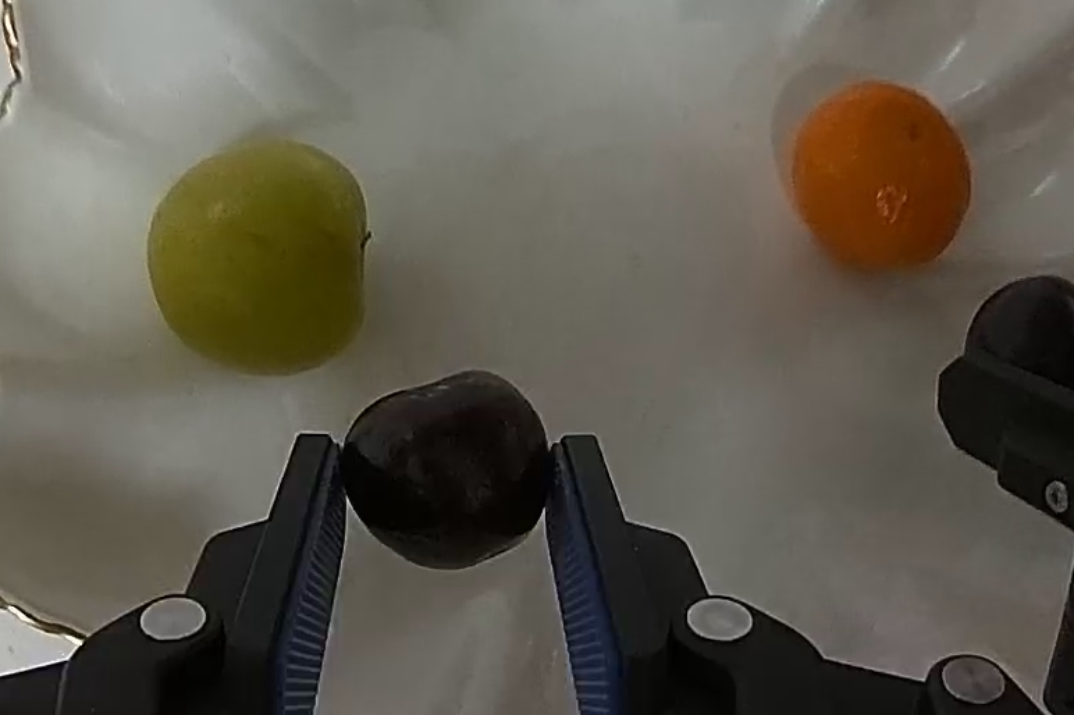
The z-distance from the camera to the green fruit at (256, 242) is sixteen centimetres.
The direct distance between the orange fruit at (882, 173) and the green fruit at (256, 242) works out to fourteen centimetres.
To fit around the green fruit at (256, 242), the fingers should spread four centimetres.
